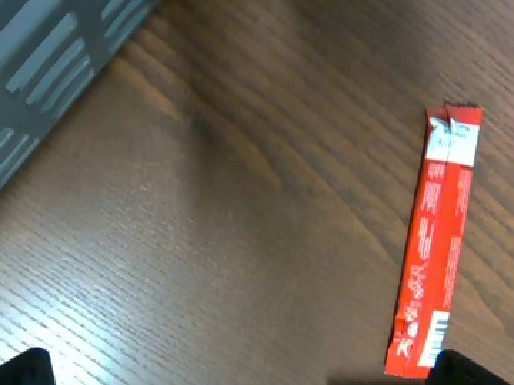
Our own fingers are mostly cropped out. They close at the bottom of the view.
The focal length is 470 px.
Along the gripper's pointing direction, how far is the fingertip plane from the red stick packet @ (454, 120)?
18.7 cm
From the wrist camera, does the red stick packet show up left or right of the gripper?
right
